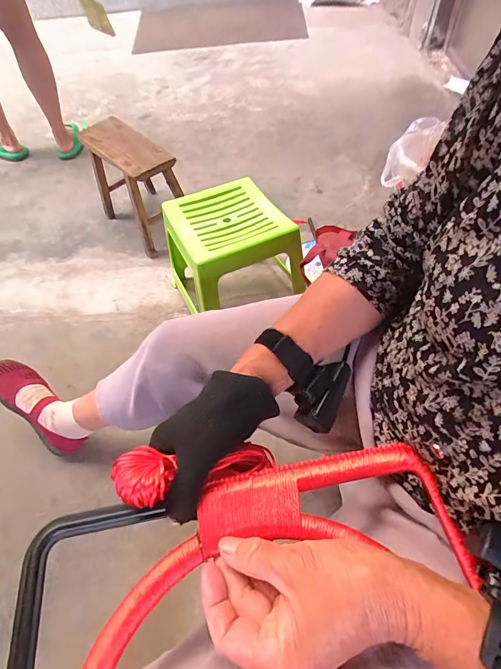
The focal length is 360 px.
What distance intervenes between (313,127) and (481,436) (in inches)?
61.83

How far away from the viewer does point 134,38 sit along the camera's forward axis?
1833mm

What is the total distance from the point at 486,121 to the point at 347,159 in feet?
4.199

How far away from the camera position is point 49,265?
1214mm

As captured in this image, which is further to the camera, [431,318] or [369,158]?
[369,158]

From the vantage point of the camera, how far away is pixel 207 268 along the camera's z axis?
0.756 metres

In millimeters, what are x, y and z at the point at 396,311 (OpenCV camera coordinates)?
(150, -24, 367)

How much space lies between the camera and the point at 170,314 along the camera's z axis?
102.5cm

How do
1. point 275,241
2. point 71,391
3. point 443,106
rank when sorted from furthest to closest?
point 443,106 > point 71,391 > point 275,241

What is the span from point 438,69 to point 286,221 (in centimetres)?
156.7

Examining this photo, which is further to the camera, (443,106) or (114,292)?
(443,106)

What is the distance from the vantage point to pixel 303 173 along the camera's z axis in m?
1.363

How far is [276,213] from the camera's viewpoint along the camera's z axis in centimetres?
84.7

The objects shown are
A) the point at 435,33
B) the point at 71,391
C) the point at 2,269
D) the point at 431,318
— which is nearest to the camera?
the point at 431,318

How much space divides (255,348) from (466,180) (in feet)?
0.690

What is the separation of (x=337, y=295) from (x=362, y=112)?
5.158 feet

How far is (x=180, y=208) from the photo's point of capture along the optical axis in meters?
0.872

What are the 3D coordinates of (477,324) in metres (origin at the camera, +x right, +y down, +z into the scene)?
(0.128, -0.006, 0.202)

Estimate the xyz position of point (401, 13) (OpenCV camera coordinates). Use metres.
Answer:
(0.795, -1.690, 1.886)

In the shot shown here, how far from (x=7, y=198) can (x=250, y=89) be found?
112.5cm

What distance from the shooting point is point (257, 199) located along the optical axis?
2.889 ft

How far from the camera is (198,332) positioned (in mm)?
498

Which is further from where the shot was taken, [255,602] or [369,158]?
[369,158]
